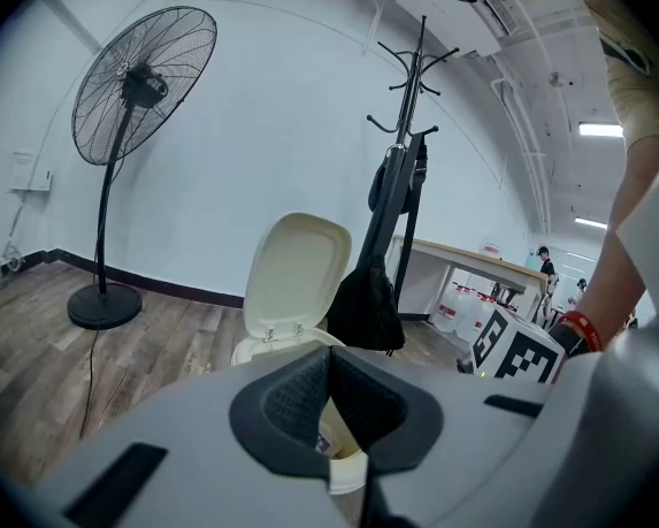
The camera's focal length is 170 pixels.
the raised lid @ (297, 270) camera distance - 12 inches.
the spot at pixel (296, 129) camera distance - 36 inches.
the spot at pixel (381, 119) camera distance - 42 inches.
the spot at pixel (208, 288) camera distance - 38 inches.
